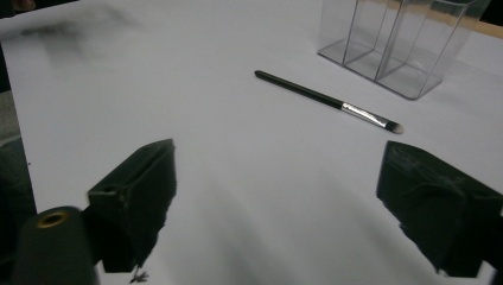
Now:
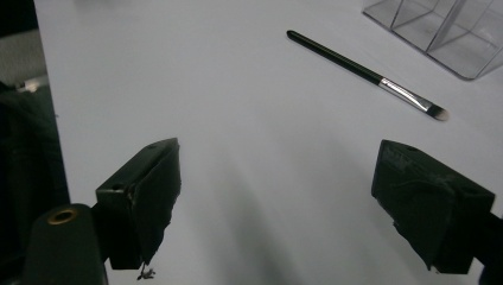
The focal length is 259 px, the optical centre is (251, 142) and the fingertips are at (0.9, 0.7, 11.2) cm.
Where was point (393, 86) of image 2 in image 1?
[353, 109]
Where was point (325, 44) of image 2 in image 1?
[290, 80]
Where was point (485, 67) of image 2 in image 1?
[422, 88]
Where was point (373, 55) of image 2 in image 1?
[331, 86]
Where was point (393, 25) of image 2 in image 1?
[344, 61]
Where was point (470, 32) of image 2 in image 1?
[405, 64]
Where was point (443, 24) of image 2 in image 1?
[382, 58]
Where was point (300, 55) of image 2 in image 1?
[269, 90]
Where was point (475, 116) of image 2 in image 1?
[424, 128]
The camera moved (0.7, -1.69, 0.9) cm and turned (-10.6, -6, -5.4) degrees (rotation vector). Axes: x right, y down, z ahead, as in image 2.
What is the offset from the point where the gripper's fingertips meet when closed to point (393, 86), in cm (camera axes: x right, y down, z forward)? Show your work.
Same point in image 1: (353, 109)
Lens distortion: small
Without the rotation = (353, 109) rotated by (10.6, 6, 5.4) degrees = (396, 68)
Shift in y = 68 - 86 = -18 px
Pixels from centre = 68 - 142 = -74 px
Depth = (focal length · move down - pixels from centre · move ahead) / shift = (259 · (-1.69) - (-74) · 0.9) / (-18) = (-437.71 - (-66.6)) / (-18) = -371.11 / (-18) = 20.6 cm
Right of the camera = (x - centre x) · depth / focal length = (393 - 251) · 20.6 / 259 = 11.3 cm
Down from the camera = (y - centre y) · depth / focal length = (86 - 142) · 20.6 / 259 = -4.5 cm
From the fingertips = (right, down, depth) - fingertips = (11.3, -4.5, 20.6) - (0.9, 0.7, 11.2) = (10.4, -5.2, 9.4) cm
If I closed now, would that point be between the fingertips? no
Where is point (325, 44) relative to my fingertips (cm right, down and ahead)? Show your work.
Same point in image 1: (290, 80)
Lens distortion: small
Without the rotation = (290, 80) rotated by (10.6, 6, 5.4) degrees = (330, 30)
Shift in y = 30 - 44 = -14 px
Pixels from centre = 30 - 142 = -112 px
Depth = (focal length · move down - pixels from centre · move ahead) / shift = (259 · (-1.69) - (-112) · 0.9) / (-14) = (-437.71 - (-100.8)) / (-14) = -336.91 / (-14) = 24.1 cm
Right of the camera = (x - centre x) · depth / focal length = (325 - 251) · 24.1 / 259 = 6.9 cm
Down from the camera = (y - centre y) · depth / focal length = (44 - 142) · 24.1 / 259 = -9.1 cm
From the fingertips = (right, down, depth) - fingertips = (6.9, -9.1, 24.1) - (0.9, 0.7, 11.2) = (6.0, -9.8, 12.9) cm
If I closed now, would that point be between the fingertips? no
